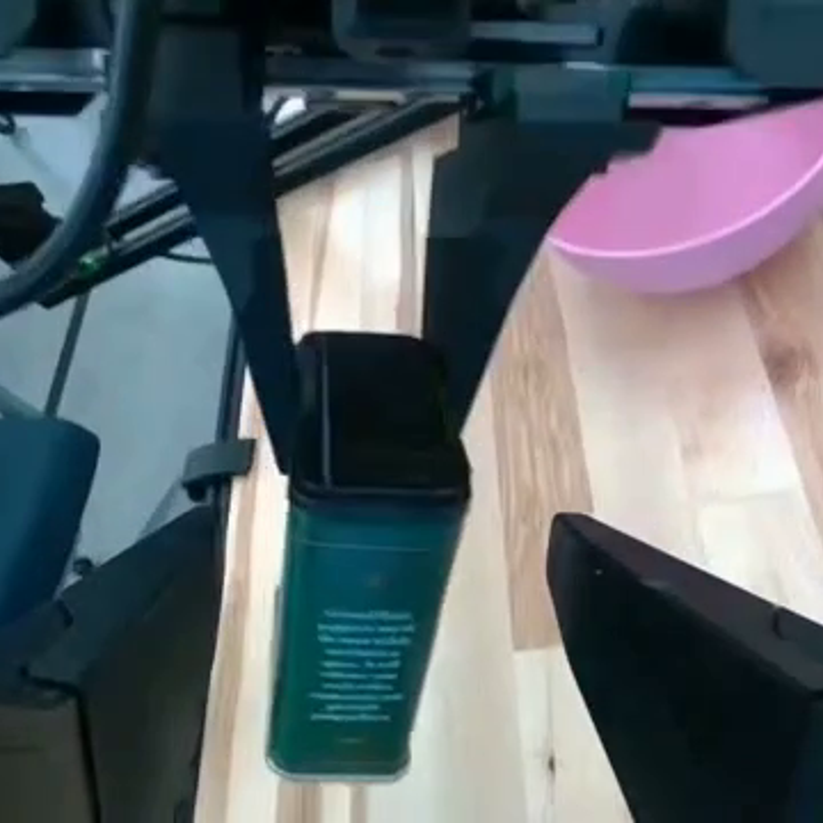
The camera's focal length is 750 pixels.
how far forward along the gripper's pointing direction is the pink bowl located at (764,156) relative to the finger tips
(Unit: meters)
About 0.294 meters, forward only.
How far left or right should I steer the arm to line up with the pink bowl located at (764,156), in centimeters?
Close to 21.0 centimeters right.
